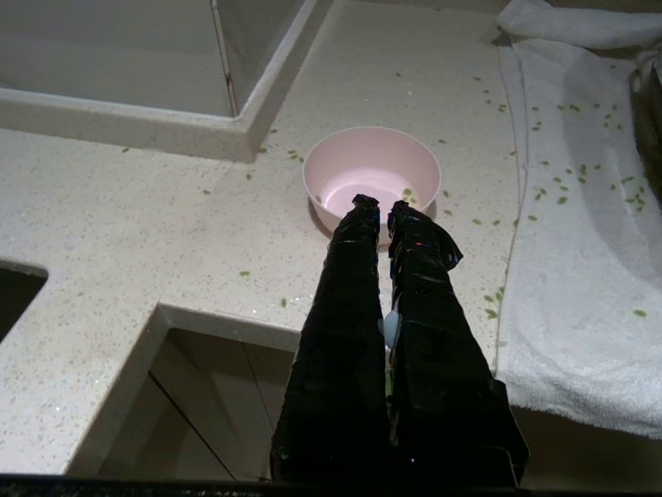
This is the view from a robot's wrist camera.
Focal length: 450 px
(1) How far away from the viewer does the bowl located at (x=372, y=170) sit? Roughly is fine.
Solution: 18 in
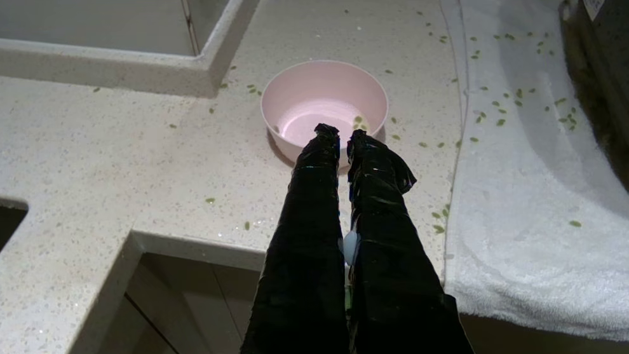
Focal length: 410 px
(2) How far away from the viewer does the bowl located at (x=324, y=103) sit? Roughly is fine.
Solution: 18 in
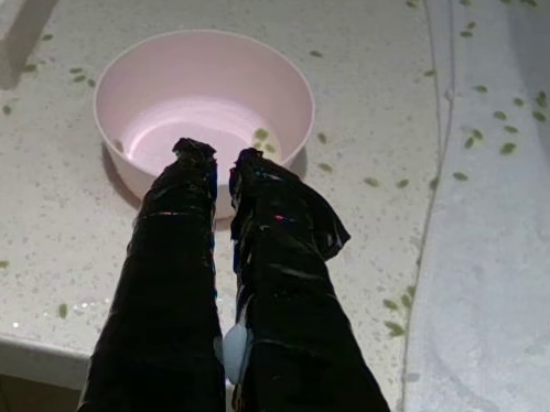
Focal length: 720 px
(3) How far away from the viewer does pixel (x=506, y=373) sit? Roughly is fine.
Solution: 14 in
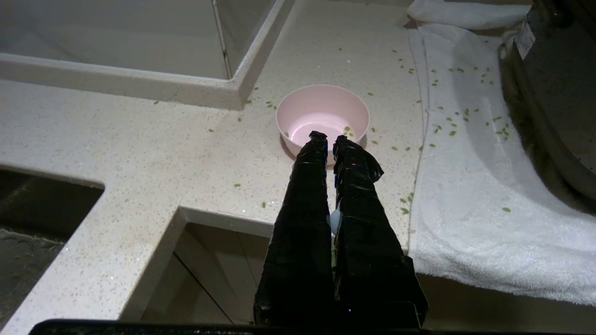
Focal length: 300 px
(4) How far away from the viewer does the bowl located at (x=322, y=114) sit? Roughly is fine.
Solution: 18 in
